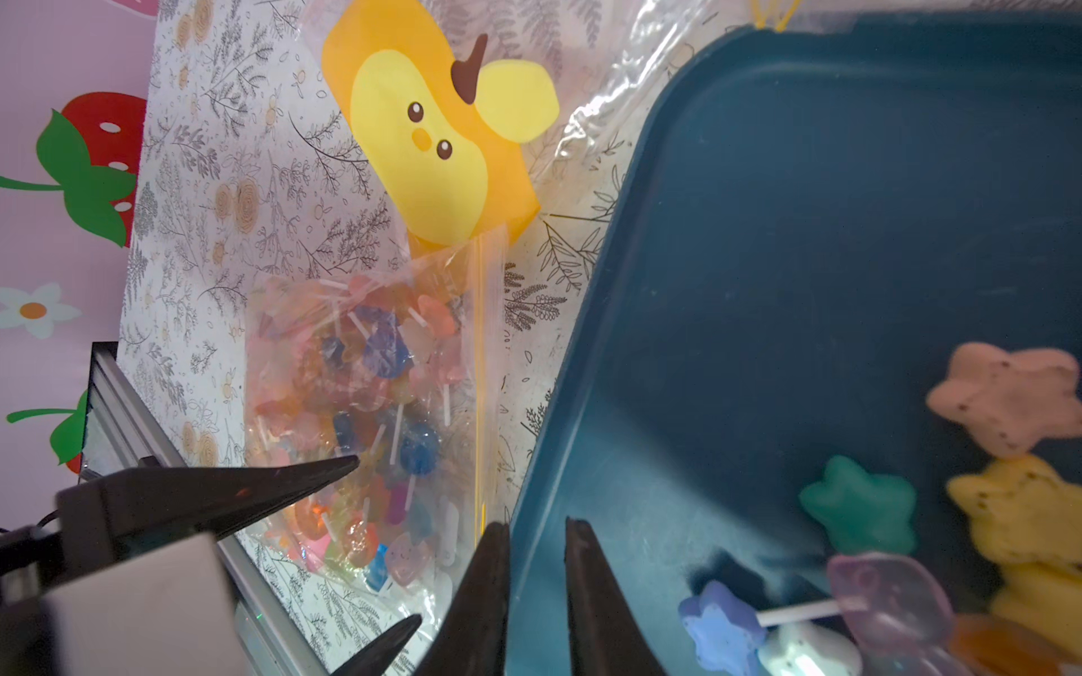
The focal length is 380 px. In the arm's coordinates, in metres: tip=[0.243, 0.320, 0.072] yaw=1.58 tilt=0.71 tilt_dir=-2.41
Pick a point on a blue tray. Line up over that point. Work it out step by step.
Blue tray: at (847, 223)
Going straight down, the gripper lands at: (611, 480)
Offset right in the picture ≈ 0.073 m
Offset up in the picture ≈ 0.080 m
Picture right, in the arm's axes = (cos(yaw), sin(yaw)) = (cos(1.58), sin(1.58)) = (-0.009, 1.000)
Picture up, in the arm's axes = (-sin(yaw), cos(yaw)) = (-1.000, -0.009)
Move = offset right × picture right + offset up × picture up = 0.073 × (-0.009, 1.000) + 0.080 × (-1.000, -0.009) = (-0.081, 0.072) m
New position = tip + move = (0.243, 0.320) + (-0.081, 0.072) = (0.162, 0.392) m
Length of the move = √((-0.081)² + 0.072²) = 0.108 m
Lined up already (within 0.02 m)? 0.108 ≥ 0.02, so no
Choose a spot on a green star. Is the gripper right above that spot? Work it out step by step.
Green star: at (862, 505)
Going straight down, the gripper lands at: (611, 480)
Offset right in the picture ≈ 0.072 m
Offset up in the picture ≈ 0.009 m (measured in the arm's xy plane; from this camera angle, the point appears below the landing spot)
Picture right, in the arm's axes = (cos(yaw), sin(yaw)) = (cos(1.58), sin(1.58)) = (-0.009, 1.000)
Picture up, in the arm's axes = (-sin(yaw), cos(yaw)) = (-1.000, -0.009)
Move = offset right × picture right + offset up × picture up = 0.072 × (-0.009, 1.000) + 0.009 × (-1.000, -0.009) = (-0.010, 0.072) m
New position = tip + move = (0.243, 0.320) + (-0.010, 0.072) = (0.233, 0.392) m
Length of the move = √((-0.010)² + 0.072²) = 0.073 m
Lined up (within 0.02 m)? 0.073 ≥ 0.02, so no
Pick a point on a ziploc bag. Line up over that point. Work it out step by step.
Ziploc bag: at (373, 353)
Going straight down, the gripper lands at: (611, 480)
Offset right in the picture ≈ -0.124 m
Offset up in the picture ≈ 0.044 m
Picture right, in the arm's axes = (cos(yaw), sin(yaw)) = (cos(1.58), sin(1.58)) = (-0.009, 1.000)
Picture up, in the arm's axes = (-sin(yaw), cos(yaw)) = (-1.000, -0.009)
Move = offset right × picture right + offset up × picture up = -0.124 × (-0.009, 1.000) + 0.044 × (-1.000, -0.009) = (-0.043, -0.124) m
New position = tip + move = (0.243, 0.320) + (-0.043, -0.124) = (0.200, 0.196) m
Length of the move = √((-0.043)² + (-0.124)²) = 0.131 m
Lined up already (within 0.02 m)? 0.131 ≥ 0.02, so no
